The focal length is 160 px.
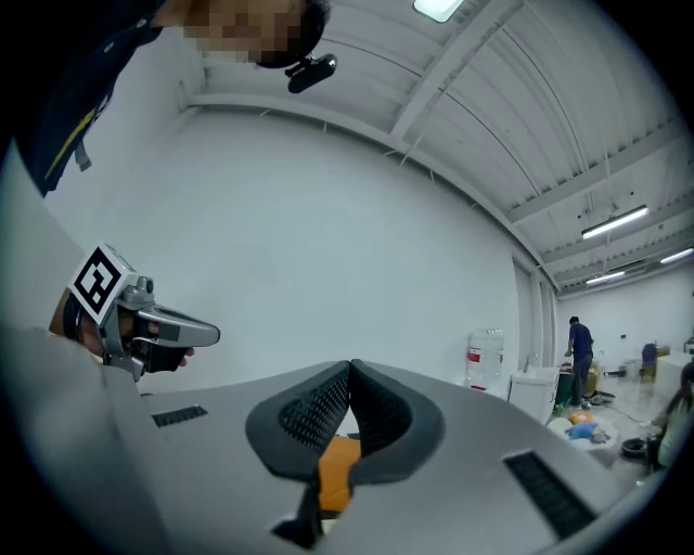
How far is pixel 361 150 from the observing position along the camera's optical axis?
1328 millimetres

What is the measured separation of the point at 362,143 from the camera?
1362mm

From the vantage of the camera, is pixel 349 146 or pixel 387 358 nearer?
pixel 387 358

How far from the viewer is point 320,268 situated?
3.110 feet

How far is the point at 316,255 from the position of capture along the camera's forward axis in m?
0.959

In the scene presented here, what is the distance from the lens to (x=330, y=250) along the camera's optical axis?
99.7 centimetres

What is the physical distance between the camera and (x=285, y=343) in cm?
76.4

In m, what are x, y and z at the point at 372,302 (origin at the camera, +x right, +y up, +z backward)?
(0.146, -0.177, -1.001)

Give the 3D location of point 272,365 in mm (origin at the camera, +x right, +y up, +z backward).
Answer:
(-379, -453, -703)

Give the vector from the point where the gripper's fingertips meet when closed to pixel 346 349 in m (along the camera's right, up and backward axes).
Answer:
(-0.008, -0.367, -0.758)

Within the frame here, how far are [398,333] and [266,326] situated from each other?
0.791 meters

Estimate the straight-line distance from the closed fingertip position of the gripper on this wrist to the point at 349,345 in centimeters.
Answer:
84.5

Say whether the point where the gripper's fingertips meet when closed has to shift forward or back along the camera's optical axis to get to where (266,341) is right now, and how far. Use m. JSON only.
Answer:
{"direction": "forward", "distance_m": 0.623}

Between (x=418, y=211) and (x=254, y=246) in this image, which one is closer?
(x=254, y=246)

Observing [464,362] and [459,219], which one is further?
[459,219]

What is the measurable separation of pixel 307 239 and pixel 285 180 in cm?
48.7

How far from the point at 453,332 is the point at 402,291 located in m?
0.603

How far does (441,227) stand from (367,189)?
2.674 feet

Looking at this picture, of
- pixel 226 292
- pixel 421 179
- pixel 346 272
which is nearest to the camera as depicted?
pixel 226 292

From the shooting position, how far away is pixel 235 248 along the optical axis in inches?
31.46

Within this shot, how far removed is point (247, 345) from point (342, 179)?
1274mm

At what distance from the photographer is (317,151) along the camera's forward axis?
1160mm

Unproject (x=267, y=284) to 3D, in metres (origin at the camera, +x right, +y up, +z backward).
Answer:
(-0.436, -0.052, -0.813)

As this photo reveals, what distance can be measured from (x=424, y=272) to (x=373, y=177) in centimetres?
91.8

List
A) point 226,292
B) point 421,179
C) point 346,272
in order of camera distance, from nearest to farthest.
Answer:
point 226,292, point 346,272, point 421,179

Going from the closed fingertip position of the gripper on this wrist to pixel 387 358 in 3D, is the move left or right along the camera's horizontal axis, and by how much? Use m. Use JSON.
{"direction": "right", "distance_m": 0.246}

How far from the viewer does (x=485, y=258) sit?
5.172 feet
